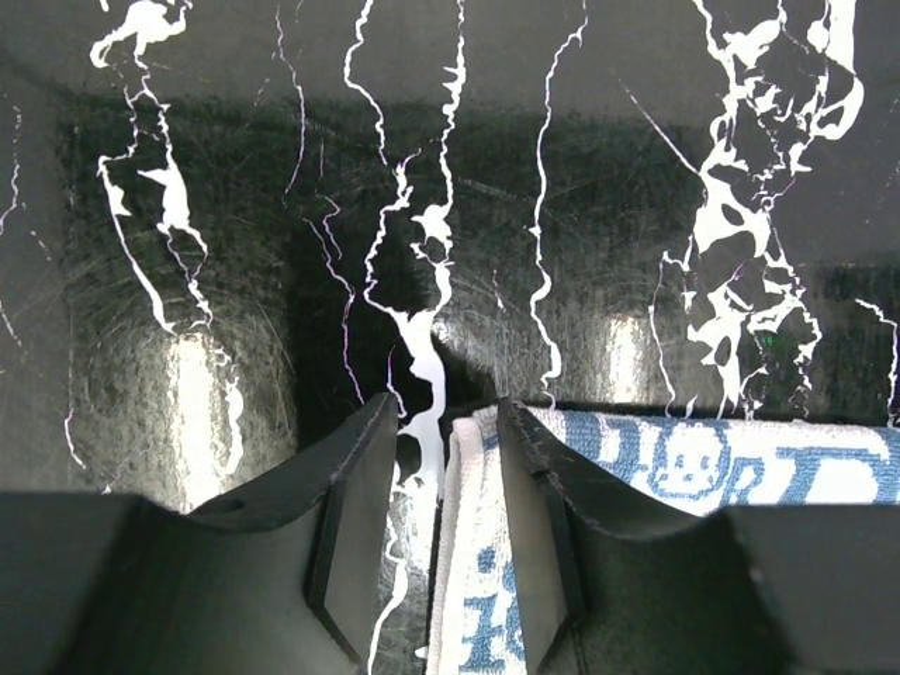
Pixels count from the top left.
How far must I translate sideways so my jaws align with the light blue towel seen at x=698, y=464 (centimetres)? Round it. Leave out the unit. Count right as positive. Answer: 8
